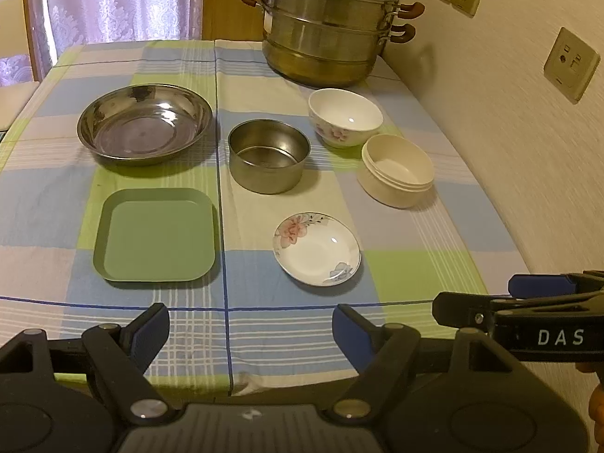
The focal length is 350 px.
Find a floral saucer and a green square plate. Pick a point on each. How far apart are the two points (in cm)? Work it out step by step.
Floral saucer: at (317, 248), depth ~ 41.5 cm
Green square plate: at (156, 235), depth ~ 40.9 cm
Difference across the image ~ 19.4 cm
Depth difference = 41.5 - 40.9 = 0.6 cm
Straight-line distance = sqrt(difference across the image**2 + depth difference**2) = sqrt(19.4**2 + 0.6**2) = 19.4 cm
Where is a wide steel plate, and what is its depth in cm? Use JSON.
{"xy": [145, 124], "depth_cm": 54.3}
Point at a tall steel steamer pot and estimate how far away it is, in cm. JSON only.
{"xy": [330, 19], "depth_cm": 55.2}
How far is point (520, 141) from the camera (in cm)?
43.7
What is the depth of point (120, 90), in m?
0.55
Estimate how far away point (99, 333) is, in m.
0.09
